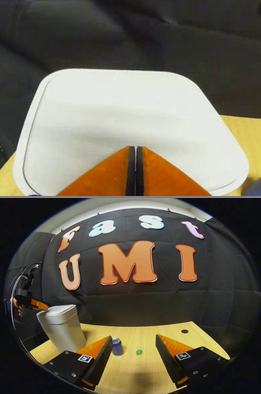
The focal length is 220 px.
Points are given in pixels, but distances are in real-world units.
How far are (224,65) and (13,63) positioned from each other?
61.3 centimetres

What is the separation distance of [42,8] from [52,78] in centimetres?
31.8

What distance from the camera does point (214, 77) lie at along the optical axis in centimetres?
53.1

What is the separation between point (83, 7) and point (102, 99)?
0.328 metres

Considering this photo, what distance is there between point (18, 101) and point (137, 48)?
0.482m

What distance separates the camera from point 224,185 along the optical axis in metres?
0.165

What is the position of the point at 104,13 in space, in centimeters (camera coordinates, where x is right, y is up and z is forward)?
(-6.3, 22.6, 46.5)

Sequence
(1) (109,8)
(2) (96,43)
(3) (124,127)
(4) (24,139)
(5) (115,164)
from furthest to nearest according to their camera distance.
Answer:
(2) (96,43), (1) (109,8), (3) (124,127), (4) (24,139), (5) (115,164)

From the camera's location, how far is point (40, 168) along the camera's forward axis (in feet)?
0.540

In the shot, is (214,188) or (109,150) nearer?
(214,188)

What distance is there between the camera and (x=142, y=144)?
0.215m

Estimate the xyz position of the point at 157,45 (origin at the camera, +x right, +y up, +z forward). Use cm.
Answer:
(6.6, 14.3, 49.5)

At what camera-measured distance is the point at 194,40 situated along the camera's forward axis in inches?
18.06

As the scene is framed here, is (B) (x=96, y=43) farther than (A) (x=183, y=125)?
Yes

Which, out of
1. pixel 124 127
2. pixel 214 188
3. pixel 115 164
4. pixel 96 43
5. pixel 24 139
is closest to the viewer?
pixel 115 164

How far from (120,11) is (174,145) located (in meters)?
0.374

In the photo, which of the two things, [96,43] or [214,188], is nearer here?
[214,188]

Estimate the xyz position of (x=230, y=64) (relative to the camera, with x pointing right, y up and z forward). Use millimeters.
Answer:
(250, 85, 487)

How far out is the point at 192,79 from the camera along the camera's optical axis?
54.9cm

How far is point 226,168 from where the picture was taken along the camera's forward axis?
182 mm

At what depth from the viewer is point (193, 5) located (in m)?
0.394

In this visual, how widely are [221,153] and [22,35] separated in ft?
1.873

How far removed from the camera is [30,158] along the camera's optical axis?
17.1 cm
